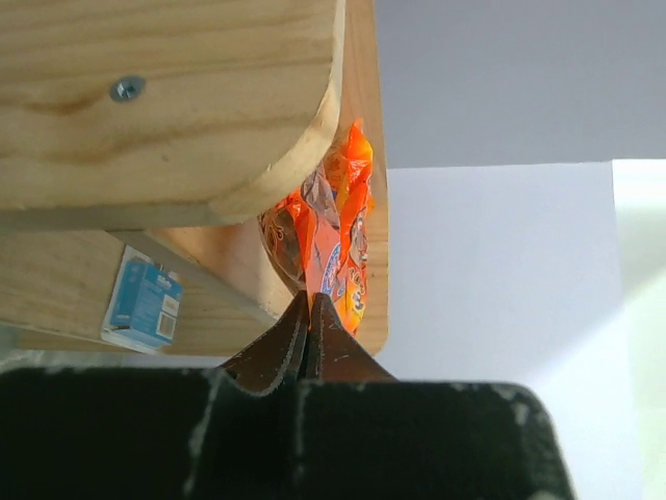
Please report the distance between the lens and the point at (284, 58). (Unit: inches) 4.1
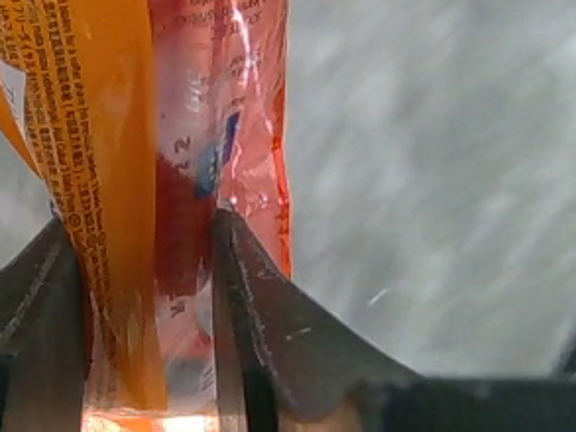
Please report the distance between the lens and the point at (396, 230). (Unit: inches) 10.6
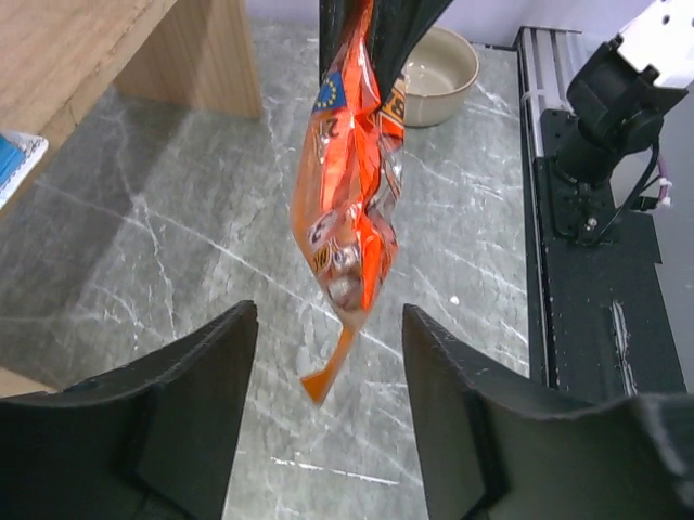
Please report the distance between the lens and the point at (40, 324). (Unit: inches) 15.6
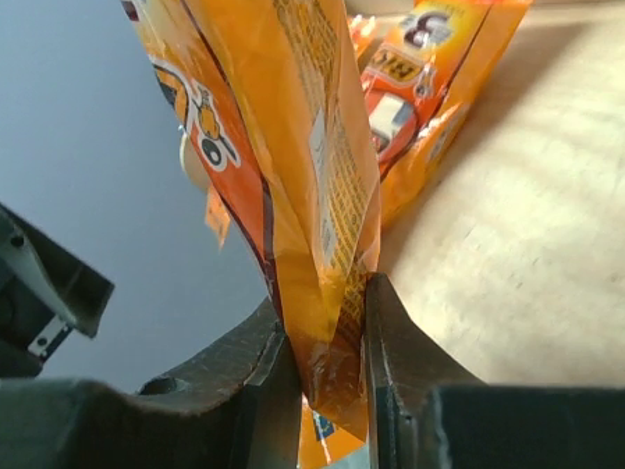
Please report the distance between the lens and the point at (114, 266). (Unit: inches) 37.7
